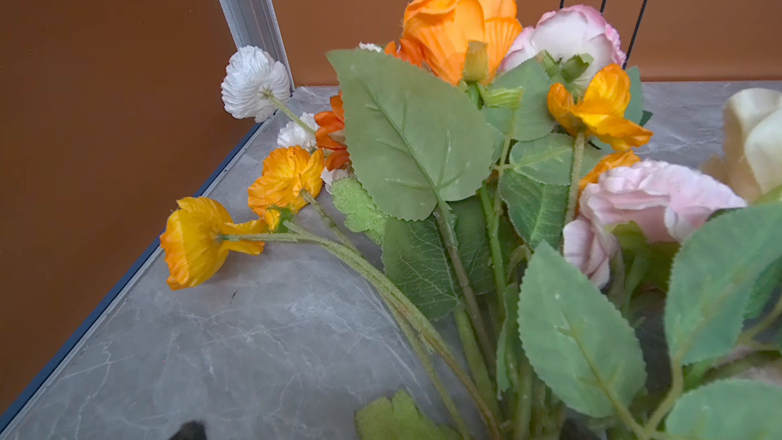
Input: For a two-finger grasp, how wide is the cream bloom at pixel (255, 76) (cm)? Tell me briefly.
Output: About 5.6 centimeters.
